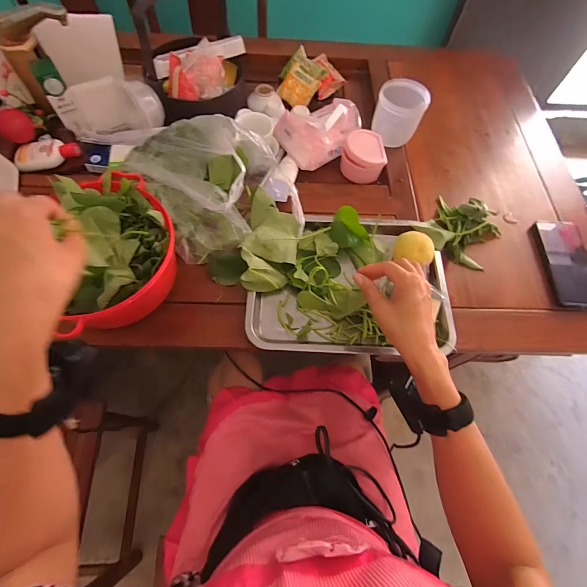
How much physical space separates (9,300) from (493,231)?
2.233 ft

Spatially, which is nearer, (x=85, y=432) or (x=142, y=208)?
(x=142, y=208)

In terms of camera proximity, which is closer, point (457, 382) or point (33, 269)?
point (33, 269)

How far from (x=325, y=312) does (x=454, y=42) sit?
1.301 m

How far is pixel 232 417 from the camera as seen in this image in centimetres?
59.3

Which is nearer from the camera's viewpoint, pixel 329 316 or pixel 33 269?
pixel 33 269

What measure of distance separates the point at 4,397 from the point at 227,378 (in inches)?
16.73

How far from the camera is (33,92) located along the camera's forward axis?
25.37 inches

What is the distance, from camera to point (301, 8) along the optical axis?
1.406m

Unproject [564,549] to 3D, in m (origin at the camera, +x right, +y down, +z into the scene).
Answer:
(0.866, 0.823, 1.073)

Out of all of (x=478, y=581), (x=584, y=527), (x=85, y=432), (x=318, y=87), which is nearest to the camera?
(x=478, y=581)

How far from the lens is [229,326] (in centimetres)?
51.5

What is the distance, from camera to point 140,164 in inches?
20.20

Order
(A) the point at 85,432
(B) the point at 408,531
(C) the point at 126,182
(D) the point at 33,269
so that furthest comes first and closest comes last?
(A) the point at 85,432, (B) the point at 408,531, (C) the point at 126,182, (D) the point at 33,269

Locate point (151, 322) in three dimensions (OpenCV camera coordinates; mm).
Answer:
(-210, 43, 476)

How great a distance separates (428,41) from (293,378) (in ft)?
4.488

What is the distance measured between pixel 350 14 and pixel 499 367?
1.518m

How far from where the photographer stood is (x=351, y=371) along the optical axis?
69.0cm

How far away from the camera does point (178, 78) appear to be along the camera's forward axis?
2.124 ft

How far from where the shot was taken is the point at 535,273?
0.563 meters

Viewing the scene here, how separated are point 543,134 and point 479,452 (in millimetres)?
725

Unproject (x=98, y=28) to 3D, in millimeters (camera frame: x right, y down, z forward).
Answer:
(-392, -530, 652)

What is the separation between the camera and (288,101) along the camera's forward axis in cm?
75.4
